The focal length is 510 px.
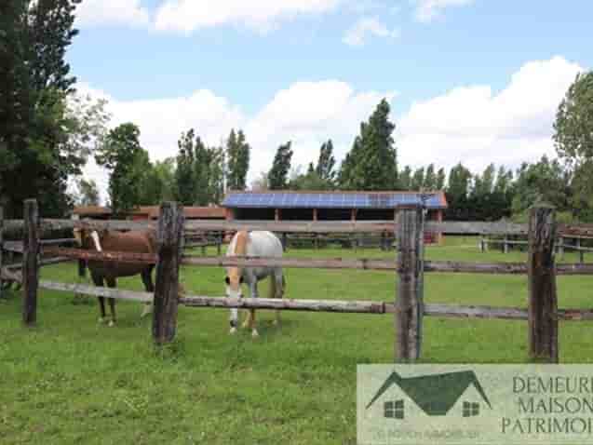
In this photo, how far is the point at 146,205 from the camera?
5328cm

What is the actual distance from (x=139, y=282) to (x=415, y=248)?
28.9 ft

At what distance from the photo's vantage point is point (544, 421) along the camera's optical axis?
11.9 feet

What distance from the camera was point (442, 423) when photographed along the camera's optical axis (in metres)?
3.62

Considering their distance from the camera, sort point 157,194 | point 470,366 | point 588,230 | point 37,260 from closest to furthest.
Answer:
point 470,366 < point 588,230 < point 37,260 < point 157,194

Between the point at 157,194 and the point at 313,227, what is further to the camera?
the point at 157,194

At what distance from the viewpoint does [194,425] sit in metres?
3.67

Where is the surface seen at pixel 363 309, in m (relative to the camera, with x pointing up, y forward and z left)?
(-0.86, 5.02, -0.66)

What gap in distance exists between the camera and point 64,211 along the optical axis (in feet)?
73.7

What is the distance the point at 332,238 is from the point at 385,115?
26.9 meters

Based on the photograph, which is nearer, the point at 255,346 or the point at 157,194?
the point at 255,346

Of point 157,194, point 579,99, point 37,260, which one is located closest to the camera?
point 37,260

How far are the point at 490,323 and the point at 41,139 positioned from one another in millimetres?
18636

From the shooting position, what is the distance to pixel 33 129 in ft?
64.1

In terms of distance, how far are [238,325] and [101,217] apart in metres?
33.7

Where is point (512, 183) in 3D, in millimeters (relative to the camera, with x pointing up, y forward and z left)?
(5700, 75138, -31824)

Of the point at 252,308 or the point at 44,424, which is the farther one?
the point at 252,308

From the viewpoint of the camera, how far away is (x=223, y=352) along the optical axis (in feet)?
17.8

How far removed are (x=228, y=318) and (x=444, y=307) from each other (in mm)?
3789

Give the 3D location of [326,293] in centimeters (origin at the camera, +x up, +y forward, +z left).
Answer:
(-152, 1080, -63)

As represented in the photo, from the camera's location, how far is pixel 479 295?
10.7 meters

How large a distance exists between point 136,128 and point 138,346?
3349cm

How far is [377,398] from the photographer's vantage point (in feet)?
13.1
